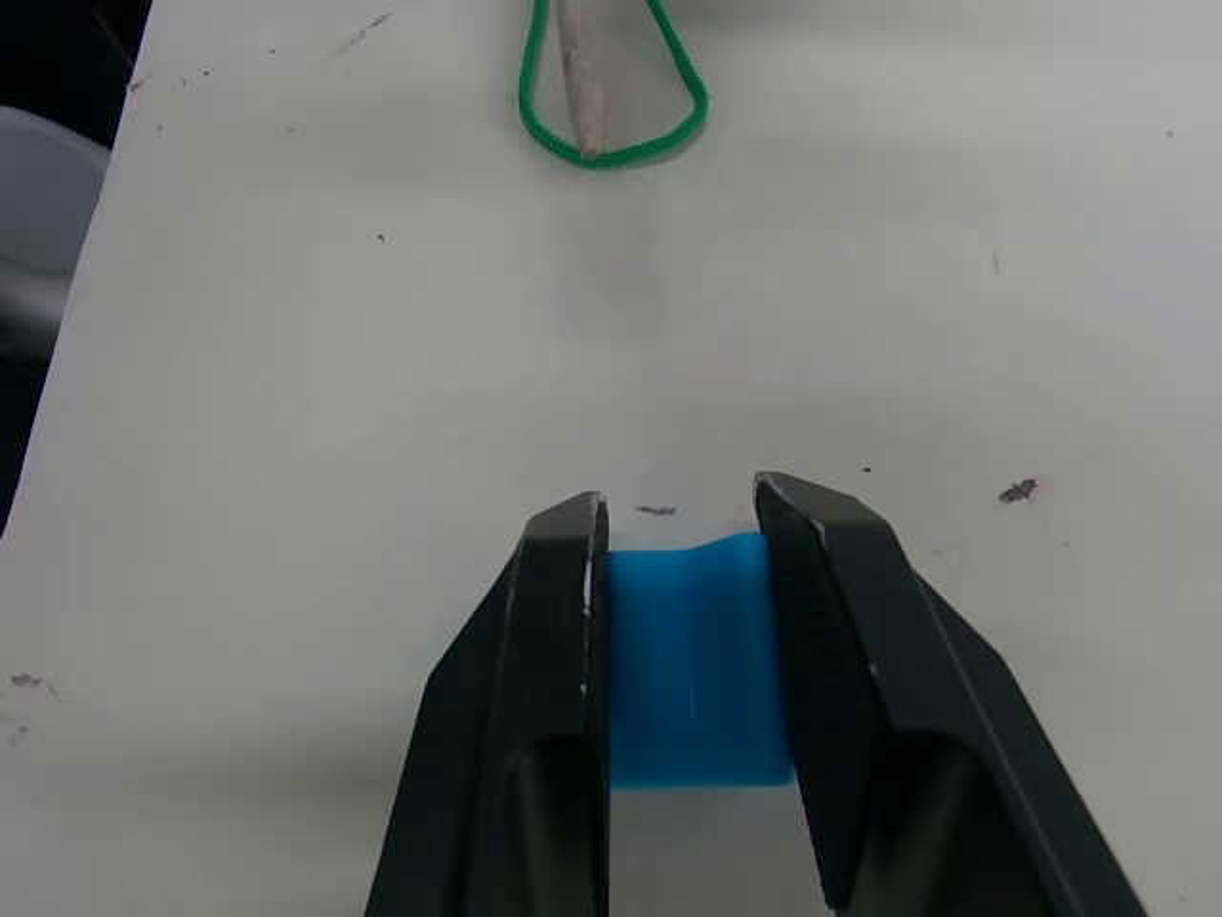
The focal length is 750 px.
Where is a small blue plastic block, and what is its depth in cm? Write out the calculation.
Pixel: (697, 721)
Endpoints: (687, 551), (702, 785)
Size in the image = sqrt((702 - 687)^2 + (785 - 551)^2) = 234 px
Real size: about 2.6 cm
Distance from the camera = focal length * real size / size in the image = 750 * 2.6 / 234 = 8.3 cm
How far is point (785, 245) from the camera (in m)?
0.132
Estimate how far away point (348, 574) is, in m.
0.109
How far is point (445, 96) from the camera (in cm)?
14.2
